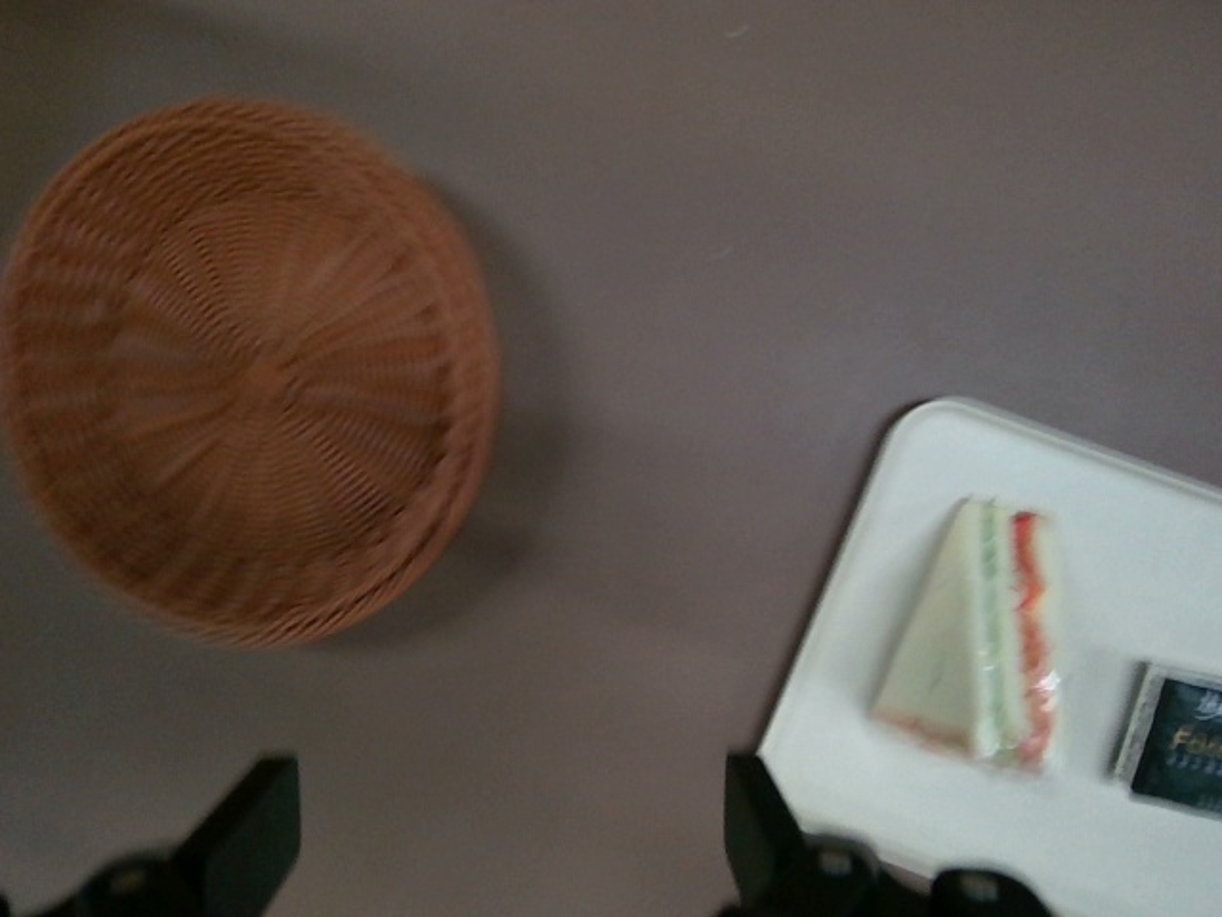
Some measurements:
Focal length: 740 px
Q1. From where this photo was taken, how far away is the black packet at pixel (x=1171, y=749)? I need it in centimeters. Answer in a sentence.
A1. The estimated depth of the black packet at pixel (x=1171, y=749) from the camera is 40.3 cm.

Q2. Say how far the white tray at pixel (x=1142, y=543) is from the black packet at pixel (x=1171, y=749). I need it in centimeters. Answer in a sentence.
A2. The actual distance between the white tray at pixel (x=1142, y=543) and the black packet at pixel (x=1171, y=749) is close to 11.2 cm.

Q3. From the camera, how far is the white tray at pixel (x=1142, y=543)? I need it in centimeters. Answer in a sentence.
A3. The depth of the white tray at pixel (x=1142, y=543) is 41.3 cm.

